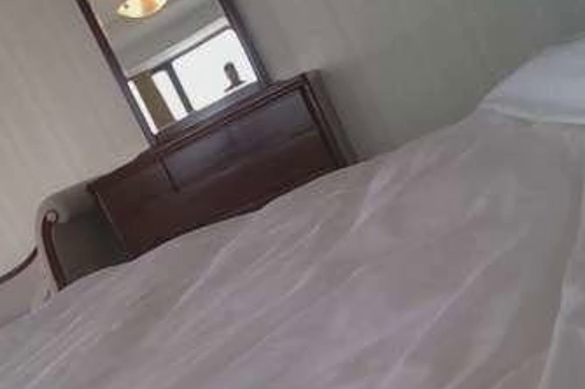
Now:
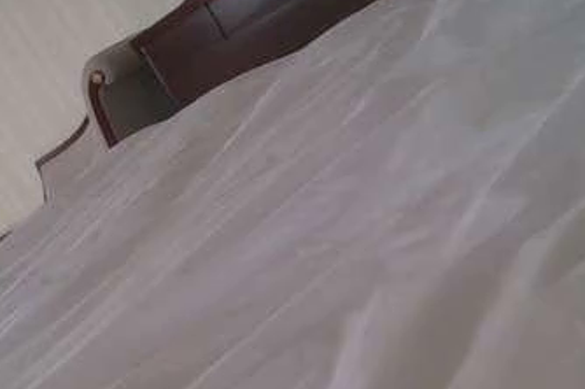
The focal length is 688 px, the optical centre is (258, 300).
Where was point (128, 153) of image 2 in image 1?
[87, 292]
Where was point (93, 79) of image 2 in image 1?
[47, 217]
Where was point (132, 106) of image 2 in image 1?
[81, 245]
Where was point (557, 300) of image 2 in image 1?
out of view
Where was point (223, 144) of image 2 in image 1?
[181, 295]
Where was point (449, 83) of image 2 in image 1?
[377, 267]
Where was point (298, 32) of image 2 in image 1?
[243, 191]
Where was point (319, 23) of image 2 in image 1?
[263, 185]
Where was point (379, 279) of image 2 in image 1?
out of view
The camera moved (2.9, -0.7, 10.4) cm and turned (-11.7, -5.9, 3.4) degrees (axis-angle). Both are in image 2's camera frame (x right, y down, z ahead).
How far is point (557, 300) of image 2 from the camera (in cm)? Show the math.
Same point in image 1: out of view, so can't triangulate
Depth by eye ≈ 23.0 cm
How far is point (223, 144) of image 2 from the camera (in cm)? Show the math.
Same point in image 1: (181, 295)
Lens distortion: small
With the camera's turn undone = (181, 295) rotated by (11.7, 5.9, -3.4) degrees = (247, 155)
Parallax in x = 247 - 223 = 24 px
Pixels from centre = 247 - 258 = -11 px
Depth = (focal length * move right - pixels from centre * move ahead) / parallax = (688 * 2.9 - (-11) * 10.4) / 24 = (1995.2 - (-114.4)) / 24 = 2109.6 / 24 = 87.9 cm
